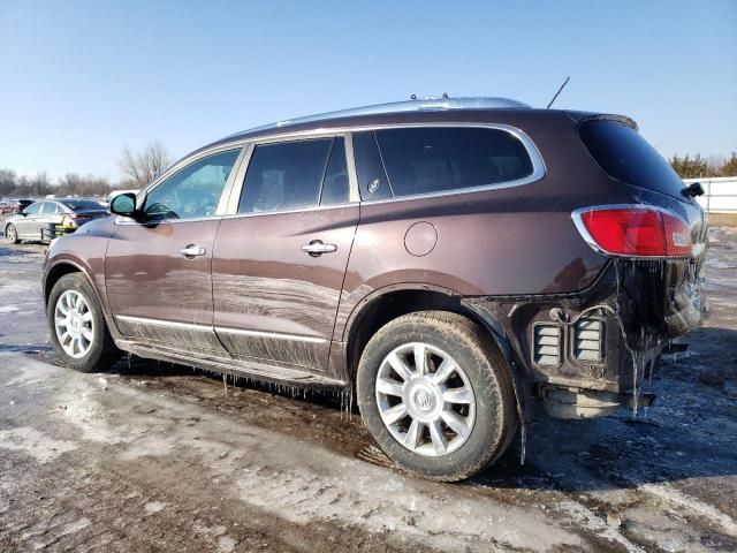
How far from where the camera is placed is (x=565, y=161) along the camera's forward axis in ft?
8.59

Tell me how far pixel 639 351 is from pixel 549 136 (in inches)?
43.2

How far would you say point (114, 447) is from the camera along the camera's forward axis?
3.20 meters

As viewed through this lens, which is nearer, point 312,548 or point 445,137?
point 312,548

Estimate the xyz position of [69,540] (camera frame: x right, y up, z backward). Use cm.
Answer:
(-124, -110, -229)

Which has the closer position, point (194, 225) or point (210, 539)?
point (210, 539)

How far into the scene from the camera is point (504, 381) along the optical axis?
8.60ft

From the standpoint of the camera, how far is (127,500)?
2.61 metres

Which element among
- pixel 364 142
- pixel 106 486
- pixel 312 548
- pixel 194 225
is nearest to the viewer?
pixel 312 548

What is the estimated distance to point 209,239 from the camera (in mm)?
3756

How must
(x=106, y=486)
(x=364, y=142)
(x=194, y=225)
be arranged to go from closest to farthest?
(x=106, y=486), (x=364, y=142), (x=194, y=225)

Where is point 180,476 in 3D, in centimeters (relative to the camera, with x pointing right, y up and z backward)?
(-97, -103, -284)

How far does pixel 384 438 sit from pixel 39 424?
2.29m

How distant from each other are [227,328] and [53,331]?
216 centimetres

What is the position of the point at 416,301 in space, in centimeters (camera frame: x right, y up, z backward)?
(26, -14, -301)

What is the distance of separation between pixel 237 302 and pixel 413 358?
1.31 meters

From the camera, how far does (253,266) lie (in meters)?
3.47

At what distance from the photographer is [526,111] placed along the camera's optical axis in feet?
9.29

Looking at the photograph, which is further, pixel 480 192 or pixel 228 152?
pixel 228 152

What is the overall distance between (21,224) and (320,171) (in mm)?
19237

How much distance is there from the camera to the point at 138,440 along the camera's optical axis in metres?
3.29

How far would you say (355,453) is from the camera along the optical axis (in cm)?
313

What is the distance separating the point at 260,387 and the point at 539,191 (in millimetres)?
2683
